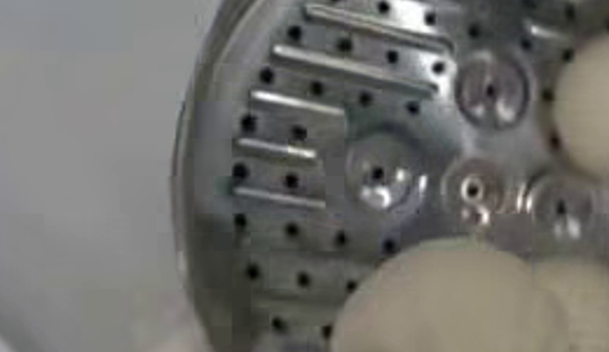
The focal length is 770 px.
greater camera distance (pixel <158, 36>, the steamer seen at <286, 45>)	pixel <158, 36>
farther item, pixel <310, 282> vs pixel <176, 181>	pixel <310, 282>
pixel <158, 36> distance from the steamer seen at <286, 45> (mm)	168
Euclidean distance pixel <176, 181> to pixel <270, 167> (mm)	80
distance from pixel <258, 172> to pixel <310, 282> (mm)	59
